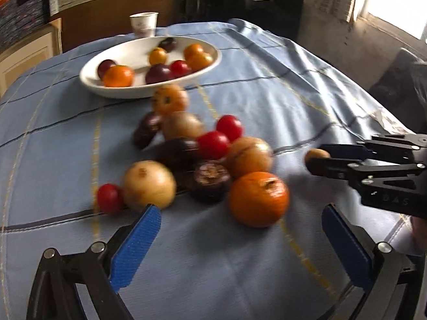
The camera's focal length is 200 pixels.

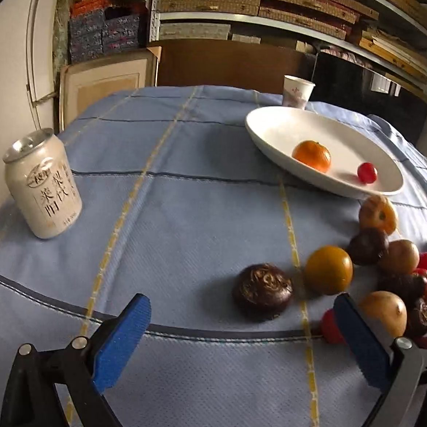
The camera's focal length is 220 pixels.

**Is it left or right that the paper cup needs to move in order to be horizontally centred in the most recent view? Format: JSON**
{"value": "left"}

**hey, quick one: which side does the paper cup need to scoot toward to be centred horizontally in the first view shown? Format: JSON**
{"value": "right"}

